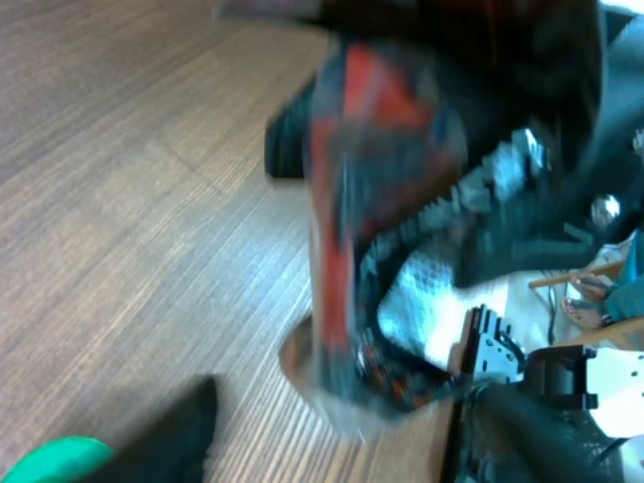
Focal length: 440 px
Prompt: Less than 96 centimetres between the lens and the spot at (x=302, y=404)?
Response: yes

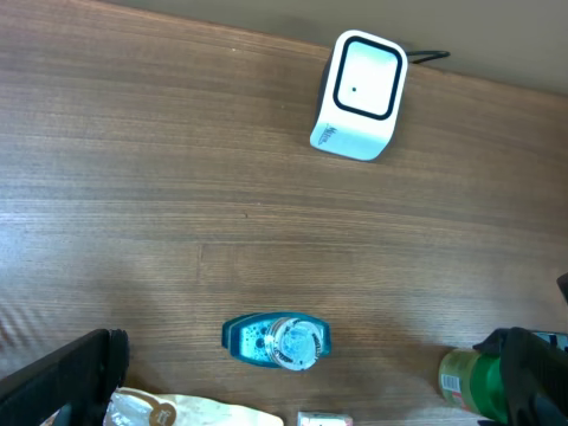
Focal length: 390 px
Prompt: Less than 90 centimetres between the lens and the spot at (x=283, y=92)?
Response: yes

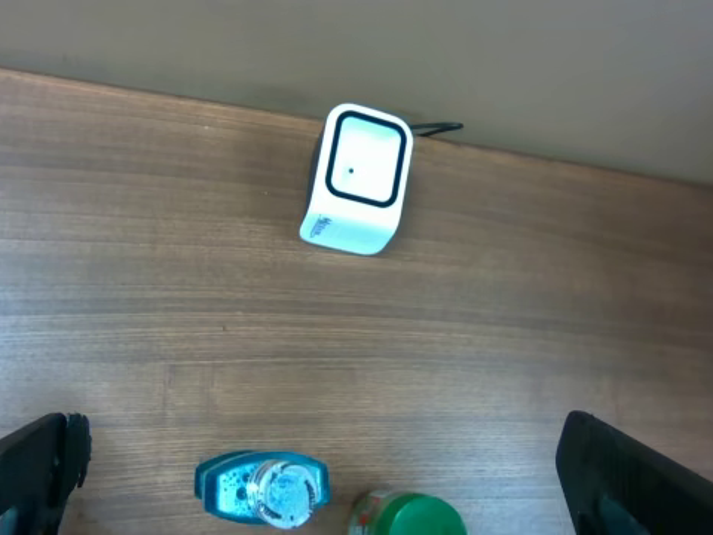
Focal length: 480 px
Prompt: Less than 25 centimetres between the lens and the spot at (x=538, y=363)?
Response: no

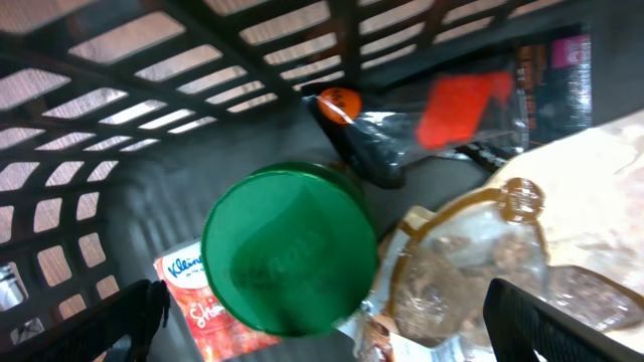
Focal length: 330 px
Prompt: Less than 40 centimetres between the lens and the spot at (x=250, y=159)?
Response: yes

